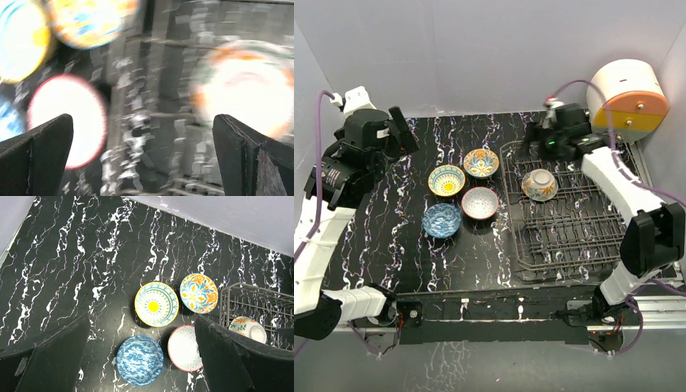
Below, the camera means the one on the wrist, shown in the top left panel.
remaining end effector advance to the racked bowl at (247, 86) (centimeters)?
7.6 centimeters from the fingertips.
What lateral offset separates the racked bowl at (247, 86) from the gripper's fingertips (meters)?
For the racked bowl at (247, 86): 0.095 meters to the right.
